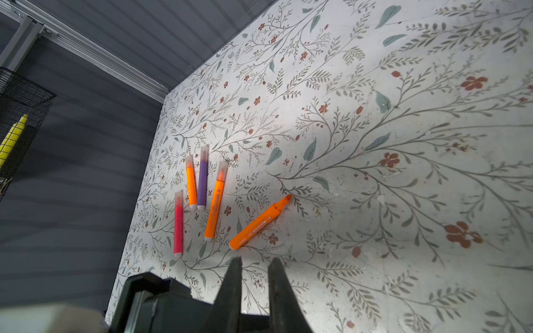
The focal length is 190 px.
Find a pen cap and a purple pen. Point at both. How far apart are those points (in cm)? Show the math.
Pen cap: pixel (223, 165), depth ≈ 35.6 cm
Purple pen: pixel (204, 153), depth ≈ 41.7 cm
Difference across the image ≈ 5.8 cm
Depth difference = 41.7 - 35.6 = 6.1 cm
Distance = sqrt(difference across the image^2 + depth difference^2) = sqrt(5.8^2 + 6.1^2) = 8.4 cm
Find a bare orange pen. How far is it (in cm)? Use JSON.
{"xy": [191, 184], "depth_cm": 40.9}
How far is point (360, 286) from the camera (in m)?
0.18
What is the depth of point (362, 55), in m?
0.25
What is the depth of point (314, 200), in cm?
23.2
